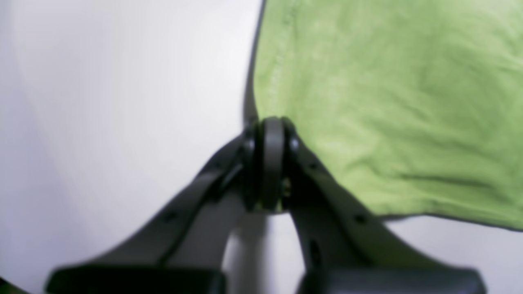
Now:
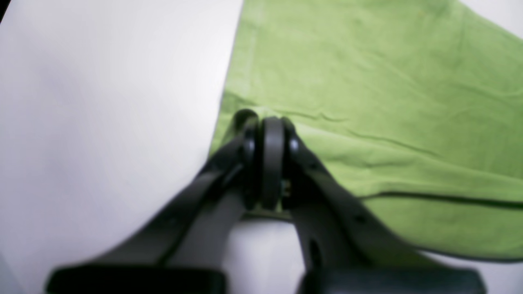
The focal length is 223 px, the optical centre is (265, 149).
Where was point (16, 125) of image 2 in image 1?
out of view
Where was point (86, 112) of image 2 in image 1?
out of view
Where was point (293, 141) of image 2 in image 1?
on the gripper
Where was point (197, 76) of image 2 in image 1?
out of view
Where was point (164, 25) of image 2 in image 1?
out of view
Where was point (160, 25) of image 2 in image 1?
out of view
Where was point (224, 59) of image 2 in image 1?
out of view
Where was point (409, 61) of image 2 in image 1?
out of view
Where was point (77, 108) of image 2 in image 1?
out of view
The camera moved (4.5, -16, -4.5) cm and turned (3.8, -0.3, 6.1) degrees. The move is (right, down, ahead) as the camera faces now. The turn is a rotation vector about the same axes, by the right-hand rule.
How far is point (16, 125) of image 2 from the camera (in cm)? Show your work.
Same point in image 1: out of view, so can't triangulate
Depth ≈ 16.4 cm
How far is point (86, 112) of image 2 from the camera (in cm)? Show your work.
Same point in image 1: out of view, so can't triangulate
Depth ≈ 17.1 cm
